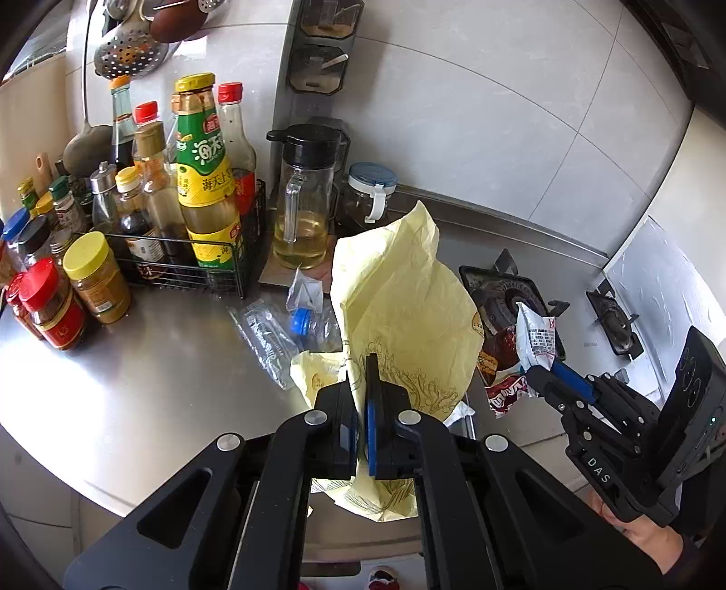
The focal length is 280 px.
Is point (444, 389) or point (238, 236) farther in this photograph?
point (238, 236)

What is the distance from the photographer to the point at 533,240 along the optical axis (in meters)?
0.632

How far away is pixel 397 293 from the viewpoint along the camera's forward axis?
127 mm

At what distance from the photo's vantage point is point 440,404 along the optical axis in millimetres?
136

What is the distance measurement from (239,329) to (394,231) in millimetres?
268

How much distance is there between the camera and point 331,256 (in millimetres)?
427

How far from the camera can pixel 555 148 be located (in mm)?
455

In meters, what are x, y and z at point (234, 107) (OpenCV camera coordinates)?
(-0.150, -0.215, 0.247)

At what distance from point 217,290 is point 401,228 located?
30.6 centimetres

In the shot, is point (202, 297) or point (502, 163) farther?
point (502, 163)

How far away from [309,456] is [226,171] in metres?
0.271

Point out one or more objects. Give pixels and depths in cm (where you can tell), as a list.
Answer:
- glass jar [370,193]
- blue cap [302,319]: 29.9 cm
- brown-red packet [504,390]: 19.0 cm
- large crumpled yellow paper wrapper [404,307]: 13.3 cm
- oil jug [304,199]: 30.7 cm

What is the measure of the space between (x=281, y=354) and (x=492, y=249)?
1.576 feet

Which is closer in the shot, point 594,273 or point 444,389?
point 444,389

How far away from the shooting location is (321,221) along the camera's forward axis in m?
0.352

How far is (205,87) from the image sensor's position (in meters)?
0.165

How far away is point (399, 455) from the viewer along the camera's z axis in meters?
0.068

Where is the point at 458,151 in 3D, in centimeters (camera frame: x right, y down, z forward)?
(19.0, -28.2, 48.5)
